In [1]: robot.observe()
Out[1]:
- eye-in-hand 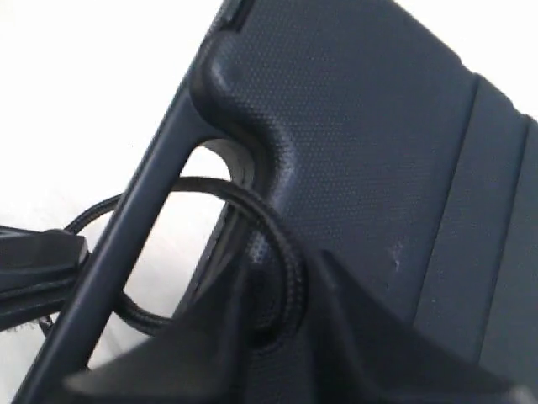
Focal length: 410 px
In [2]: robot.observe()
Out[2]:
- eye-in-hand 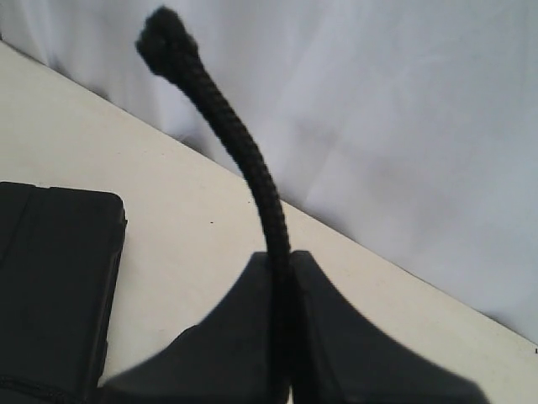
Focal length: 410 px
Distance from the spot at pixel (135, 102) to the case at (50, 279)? 28.1 cm.
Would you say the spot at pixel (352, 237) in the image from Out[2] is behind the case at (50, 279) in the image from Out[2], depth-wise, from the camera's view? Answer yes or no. Yes.
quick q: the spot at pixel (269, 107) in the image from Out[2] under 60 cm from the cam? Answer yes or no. Yes.
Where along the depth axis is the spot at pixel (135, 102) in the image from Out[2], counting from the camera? 52.8 cm.
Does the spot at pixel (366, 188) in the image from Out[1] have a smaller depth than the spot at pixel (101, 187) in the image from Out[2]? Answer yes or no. Yes.
